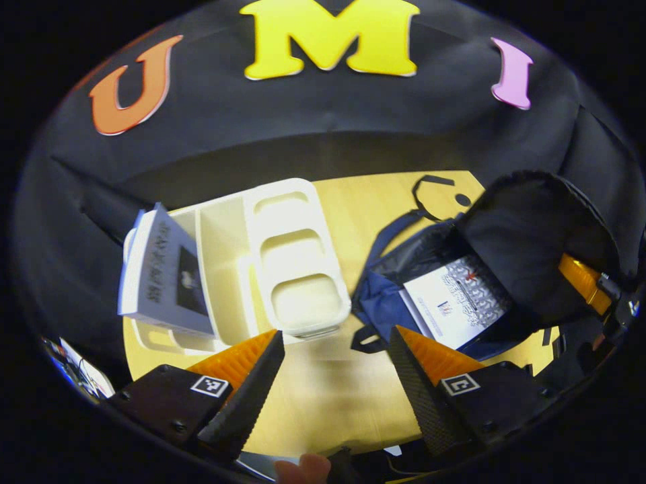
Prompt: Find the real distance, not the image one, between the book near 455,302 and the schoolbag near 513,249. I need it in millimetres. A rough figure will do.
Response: Approximately 145 mm.

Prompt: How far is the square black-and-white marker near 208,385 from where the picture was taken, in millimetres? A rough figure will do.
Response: The square black-and-white marker near 208,385 sits about 59 mm away.

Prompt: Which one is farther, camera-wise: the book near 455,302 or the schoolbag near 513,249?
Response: It would be the book.

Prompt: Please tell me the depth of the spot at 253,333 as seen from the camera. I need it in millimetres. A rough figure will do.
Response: The spot at 253,333 sits about 332 mm away.

